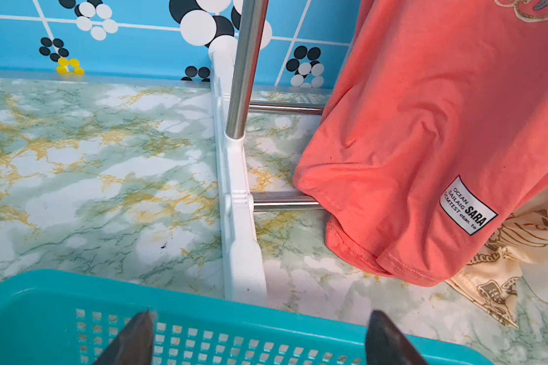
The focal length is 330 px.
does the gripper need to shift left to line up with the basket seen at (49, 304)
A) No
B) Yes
B)
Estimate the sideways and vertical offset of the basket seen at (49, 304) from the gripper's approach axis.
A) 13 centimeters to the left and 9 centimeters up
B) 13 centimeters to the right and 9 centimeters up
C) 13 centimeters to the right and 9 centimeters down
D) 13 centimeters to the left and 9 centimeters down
D)
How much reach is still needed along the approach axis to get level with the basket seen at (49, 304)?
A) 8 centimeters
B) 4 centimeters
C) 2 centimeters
A)
